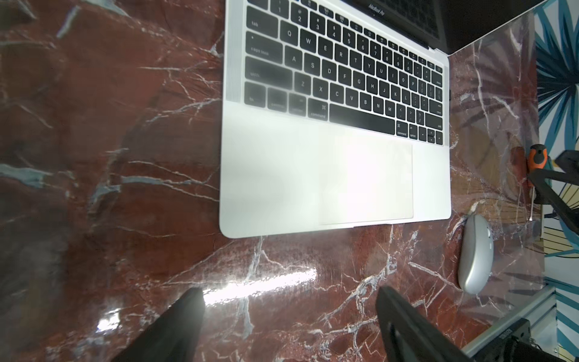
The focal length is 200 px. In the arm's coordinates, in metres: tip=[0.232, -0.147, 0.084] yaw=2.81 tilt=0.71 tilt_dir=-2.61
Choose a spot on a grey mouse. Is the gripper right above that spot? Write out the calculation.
Grey mouse: pixel (475, 264)
Spot straight below the gripper: (244, 253)
Error right in the image ≈ 0.332 m
Error up in the image ≈ -0.056 m
Image right, in the arm's axes = (cos(yaw), sin(yaw)) = (cos(2.81), sin(2.81)) = (-0.946, 0.326)
Image up, in the arm's axes = (-sin(yaw), cos(yaw)) = (-0.326, -0.946)
Move = error right * image right + error up * image up = 0.332 * (-0.946, 0.326) + (-0.056) * (-0.326, -0.946) = (-0.296, 0.161) m
New position = tip + move = (0.232, -0.147) + (-0.296, 0.161) = (-0.064, 0.014) m
Distance to move = sqrt((-0.296)^2 + 0.161^2) = 0.337 m
Lined up (within 0.02 m)? 0.337 >= 0.02, so no
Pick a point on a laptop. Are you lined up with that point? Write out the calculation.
Laptop: pixel (336, 145)
Spot straight below the gripper: (244, 253)
Error right in the image ≈ 0.085 m
Error up in the image ≈ 0.086 m
Image right, in the arm's axes = (cos(yaw), sin(yaw)) = (cos(2.81), sin(2.81)) = (-0.946, 0.326)
Image up, in the arm's axes = (-sin(yaw), cos(yaw)) = (-0.326, -0.946)
Move = error right * image right + error up * image up = 0.085 * (-0.946, 0.326) + 0.086 * (-0.326, -0.946) = (-0.108, -0.054) m
New position = tip + move = (0.232, -0.147) + (-0.108, -0.054) = (0.124, -0.201) m
Distance to move = sqrt((-0.108)^2 + (-0.054)^2) = 0.121 m
Lined up (within 0.02 m)? 0.121 >= 0.02, so no
